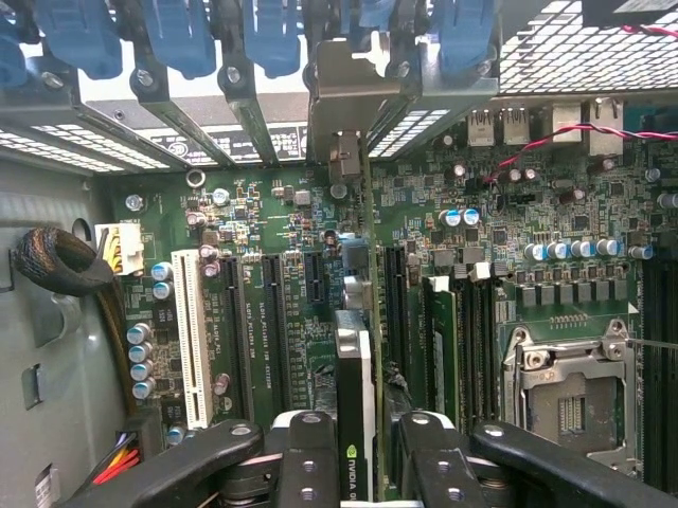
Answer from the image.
What's the z-distance of the surface at (23, 173) from the camera?
~14.9 cm
What's the range from the camera to the surface at (440, 22)?
~9.1 cm
The surface at (320, 131) closer than 8 cm to the lens? (Y/N)
N
